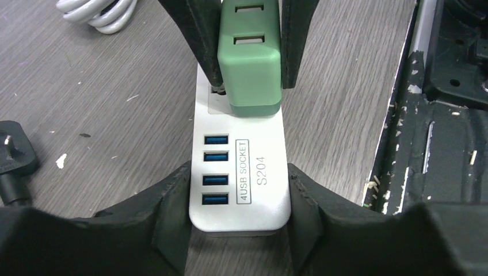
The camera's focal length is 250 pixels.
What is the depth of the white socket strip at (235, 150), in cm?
12.4
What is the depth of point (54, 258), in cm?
3.7
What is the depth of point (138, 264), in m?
0.06
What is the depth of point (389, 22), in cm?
20.8
